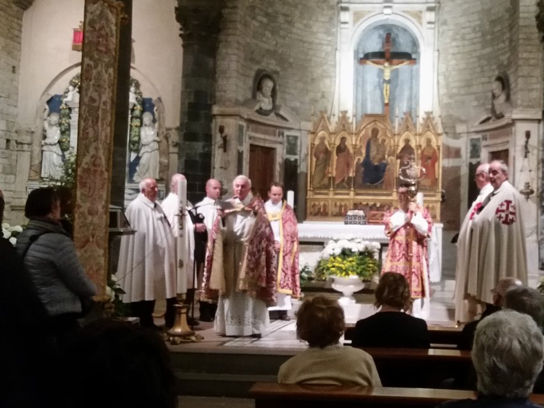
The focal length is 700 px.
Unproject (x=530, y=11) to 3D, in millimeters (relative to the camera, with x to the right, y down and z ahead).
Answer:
(5659, -4235, 14673)

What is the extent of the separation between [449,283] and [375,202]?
2560 millimetres

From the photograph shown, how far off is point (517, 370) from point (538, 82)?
44.2ft

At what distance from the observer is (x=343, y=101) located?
18.6 m

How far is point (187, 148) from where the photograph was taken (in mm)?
16418

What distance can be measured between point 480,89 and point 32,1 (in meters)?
11.6

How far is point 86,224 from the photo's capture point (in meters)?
6.52

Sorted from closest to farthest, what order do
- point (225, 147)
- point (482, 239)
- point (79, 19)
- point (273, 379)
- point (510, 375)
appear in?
1. point (510, 375)
2. point (273, 379)
3. point (482, 239)
4. point (225, 147)
5. point (79, 19)

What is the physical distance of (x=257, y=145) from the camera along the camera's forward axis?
16.9 metres

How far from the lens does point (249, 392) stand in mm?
3403

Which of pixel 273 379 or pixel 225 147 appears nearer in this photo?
pixel 273 379

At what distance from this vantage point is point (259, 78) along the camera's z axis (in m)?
17.1

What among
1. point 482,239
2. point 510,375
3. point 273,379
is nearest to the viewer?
point 510,375

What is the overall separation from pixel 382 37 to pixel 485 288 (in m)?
12.0

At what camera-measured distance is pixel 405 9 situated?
18288 millimetres

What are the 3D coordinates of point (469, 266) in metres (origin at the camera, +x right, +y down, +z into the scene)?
(2.44, 0.78, 8.46)

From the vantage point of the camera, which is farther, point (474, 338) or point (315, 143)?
point (315, 143)

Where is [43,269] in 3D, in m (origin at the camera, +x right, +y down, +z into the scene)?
(-1.31, 0.38, 4.32)

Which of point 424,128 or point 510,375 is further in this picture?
point 424,128

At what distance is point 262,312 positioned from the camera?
8.69 metres

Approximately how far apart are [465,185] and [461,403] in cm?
1489

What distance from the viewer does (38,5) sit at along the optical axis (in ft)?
61.8

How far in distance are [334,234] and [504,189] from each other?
18.3ft
